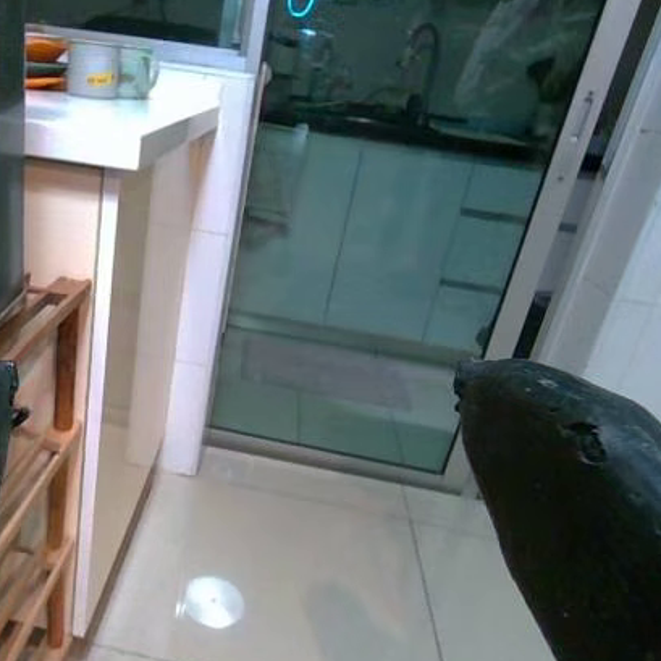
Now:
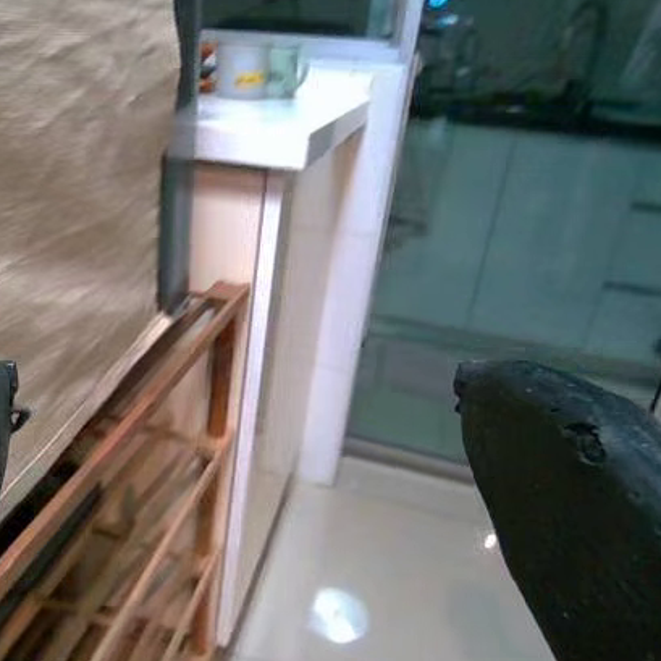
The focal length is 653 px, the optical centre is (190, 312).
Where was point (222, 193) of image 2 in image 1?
[63, 190]
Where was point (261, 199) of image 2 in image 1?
[99, 197]
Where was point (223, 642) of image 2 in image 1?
[80, 633]
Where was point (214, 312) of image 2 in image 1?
[53, 308]
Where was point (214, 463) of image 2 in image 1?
[59, 456]
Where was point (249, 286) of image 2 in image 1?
[90, 282]
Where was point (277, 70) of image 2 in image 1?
[128, 71]
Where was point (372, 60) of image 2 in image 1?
[222, 67]
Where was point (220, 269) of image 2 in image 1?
[63, 265]
